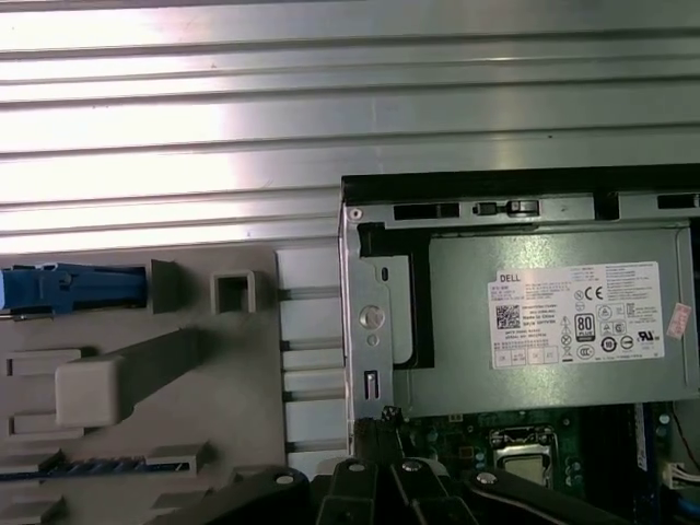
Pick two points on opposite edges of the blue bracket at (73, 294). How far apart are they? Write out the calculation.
Real size ≈ 2.3 cm
Edges: (73, 265), (73, 311)
Size in the image = 311 - 265 = 46 px
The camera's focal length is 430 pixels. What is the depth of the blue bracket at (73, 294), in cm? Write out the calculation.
Depth = focal length · real size / size in the image = 430 · 2.3 / 46 = 21.5 cm
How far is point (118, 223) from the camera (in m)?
0.336
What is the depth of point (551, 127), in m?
0.351
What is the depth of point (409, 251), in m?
0.174
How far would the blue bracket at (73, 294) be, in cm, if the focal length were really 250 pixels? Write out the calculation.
Depth = focal length · real size / size in the image = 250 · 2.3 / 46 = 12.5 cm
